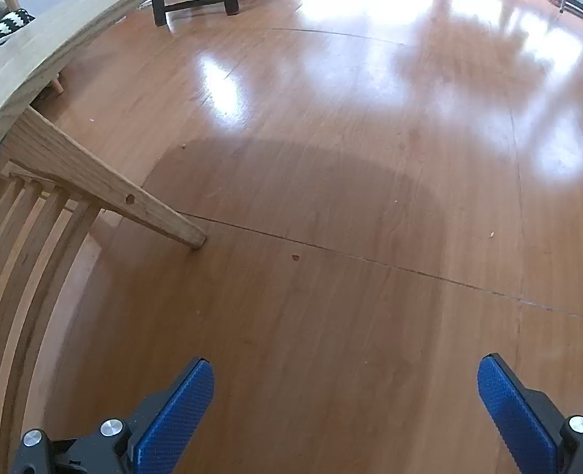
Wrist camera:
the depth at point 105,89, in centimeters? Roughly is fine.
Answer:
93
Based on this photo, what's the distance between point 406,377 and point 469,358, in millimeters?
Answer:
108
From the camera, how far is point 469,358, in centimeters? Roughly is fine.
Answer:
43
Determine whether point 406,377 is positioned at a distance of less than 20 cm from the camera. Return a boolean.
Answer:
false
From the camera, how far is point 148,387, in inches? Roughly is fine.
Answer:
18
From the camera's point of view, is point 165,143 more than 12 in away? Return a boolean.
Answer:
true
